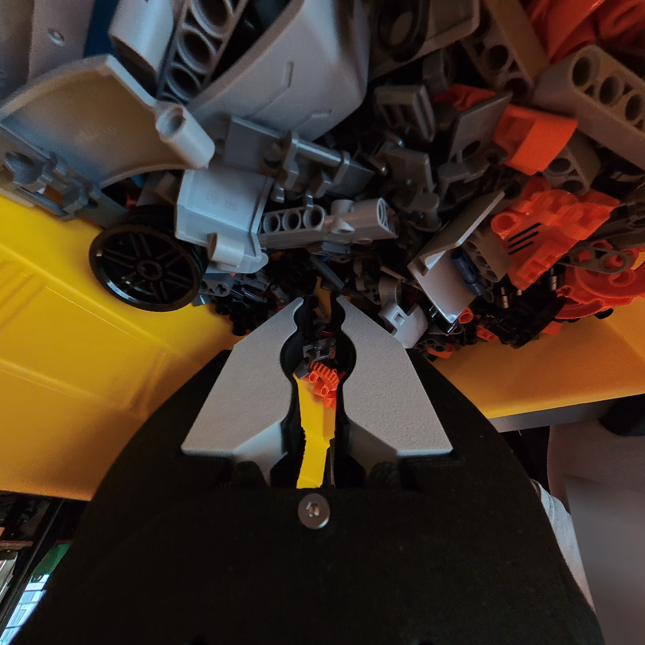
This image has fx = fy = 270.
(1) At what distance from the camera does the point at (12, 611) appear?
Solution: 2.853 meters
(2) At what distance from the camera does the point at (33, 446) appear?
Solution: 0.073 meters
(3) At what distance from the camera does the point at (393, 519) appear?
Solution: 0.049 meters
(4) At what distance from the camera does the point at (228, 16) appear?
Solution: 0.046 meters
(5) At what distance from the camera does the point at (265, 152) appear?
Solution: 0.063 meters
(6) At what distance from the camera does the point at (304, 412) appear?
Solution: 0.190 meters
